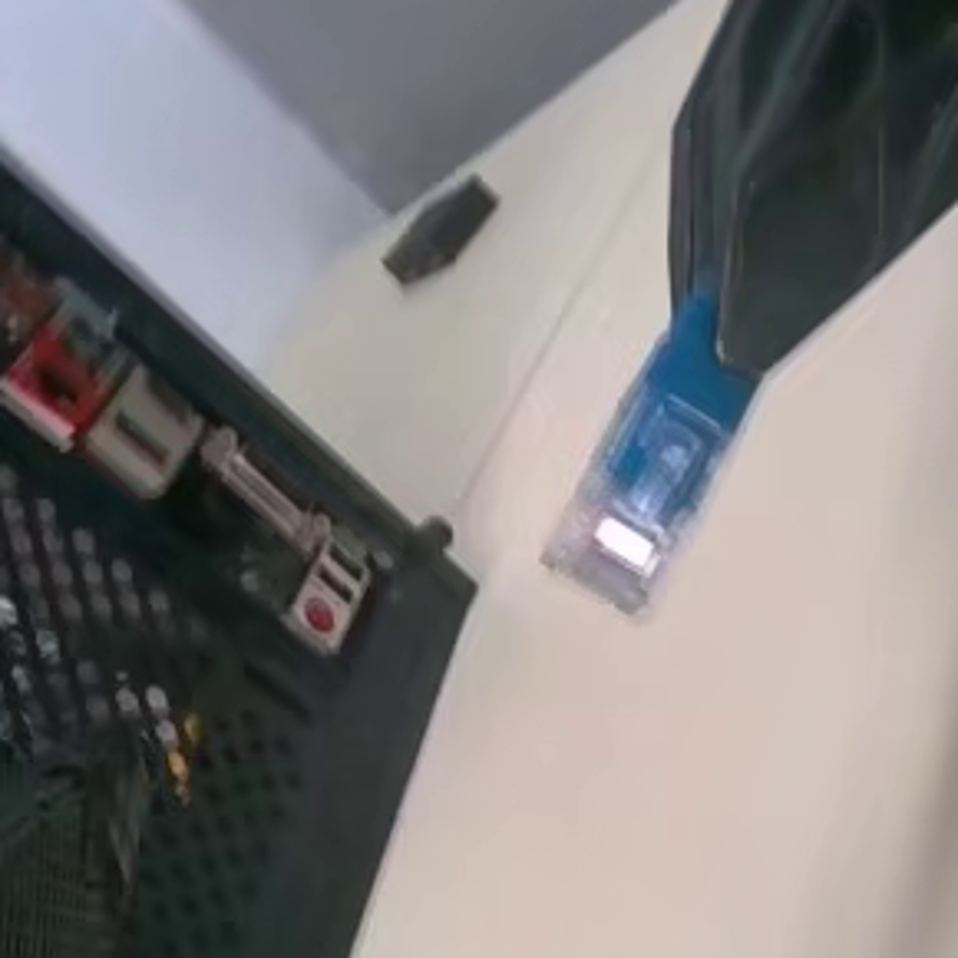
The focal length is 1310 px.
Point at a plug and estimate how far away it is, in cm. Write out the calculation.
Pixel: (639, 490)
Edges: (590, 585), (712, 354)
Size in the image = sqrt((712 - 590)^2 + (585 - 354)^2) = 261 px
Physical size: about 2.6 cm
Distance = focal length * physical size / size in the image = 1310 * 2.6 / 261 = 13.0 cm
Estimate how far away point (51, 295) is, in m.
0.290
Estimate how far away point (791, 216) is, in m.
0.122
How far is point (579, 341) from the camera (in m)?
0.428
